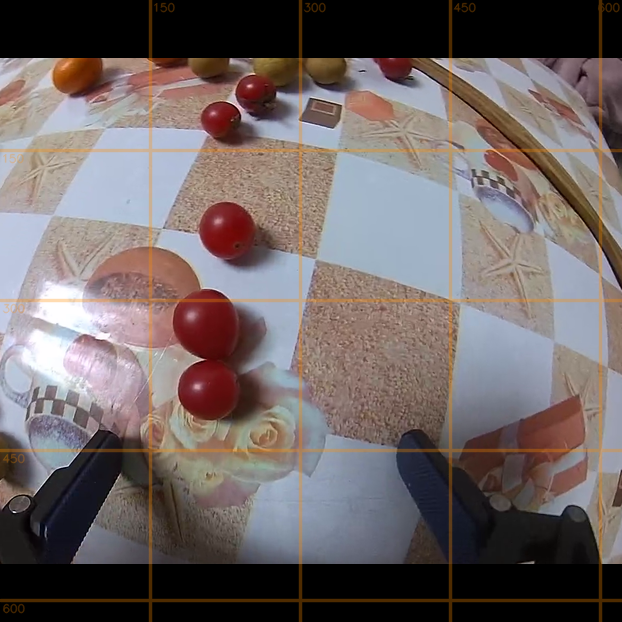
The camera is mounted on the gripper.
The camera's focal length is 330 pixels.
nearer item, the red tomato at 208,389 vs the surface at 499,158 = red tomato at 208,389
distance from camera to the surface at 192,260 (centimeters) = 12
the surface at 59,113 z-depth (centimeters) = 15
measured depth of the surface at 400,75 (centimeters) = 17
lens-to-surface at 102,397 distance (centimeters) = 10
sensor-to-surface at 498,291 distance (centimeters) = 14
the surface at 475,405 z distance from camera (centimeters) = 12
